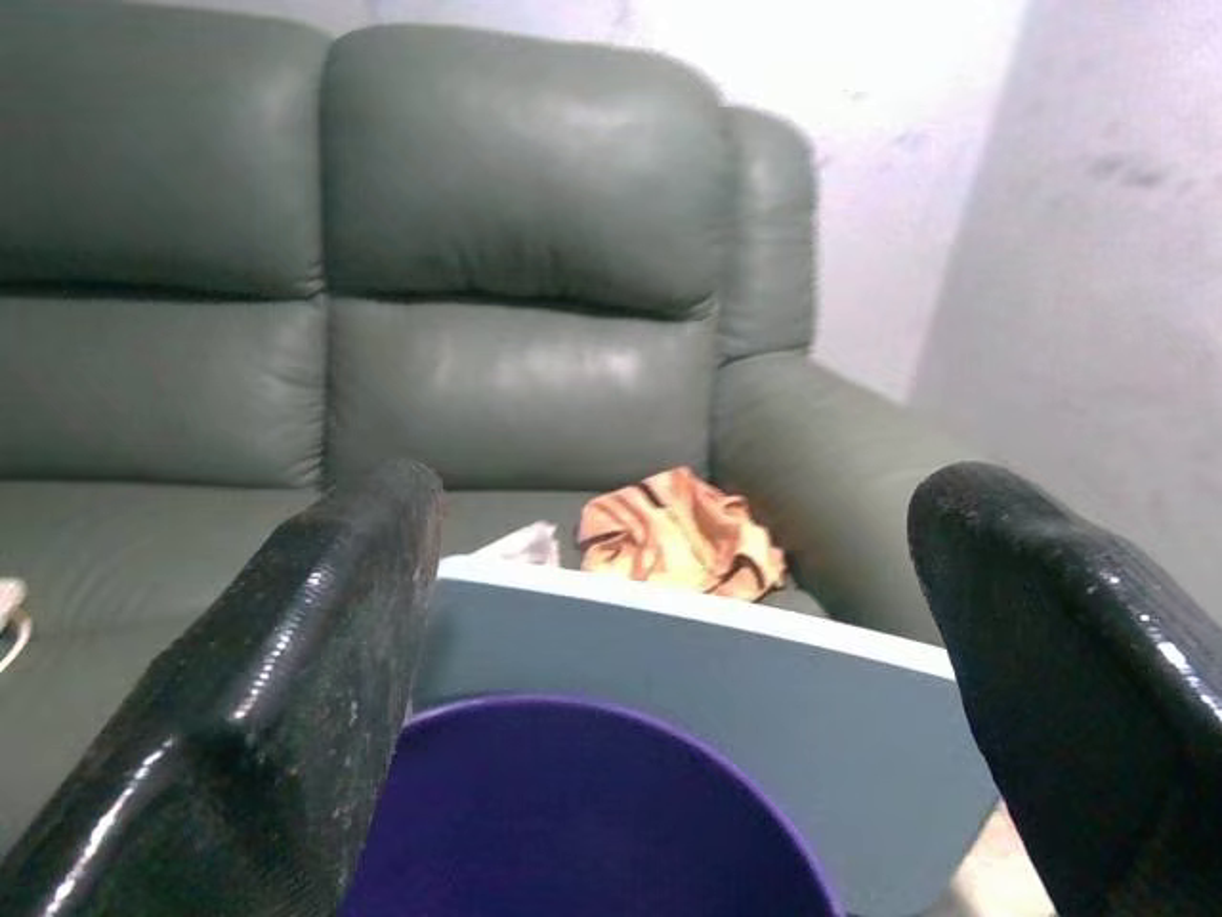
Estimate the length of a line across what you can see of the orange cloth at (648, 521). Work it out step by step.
Physical span ~ 21.5 cm
Opposite edges: (582, 509), (772, 544)
Span in pixels = sqrt((772 - 582)**2 + (544 - 509)**2) = 193 px
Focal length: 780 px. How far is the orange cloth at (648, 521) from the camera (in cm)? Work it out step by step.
Distance from the camera = focal length * physical span / span in pixels = 780 * 21.5 / 193 = 86.9 cm
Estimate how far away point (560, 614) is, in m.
0.456
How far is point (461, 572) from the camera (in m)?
0.464
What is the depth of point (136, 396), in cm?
89.4
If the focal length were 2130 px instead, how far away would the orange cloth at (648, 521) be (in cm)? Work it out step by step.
Distance from the camera = focal length * physical span / span in pixels = 2130 * 21.5 / 193 = 237.3 cm
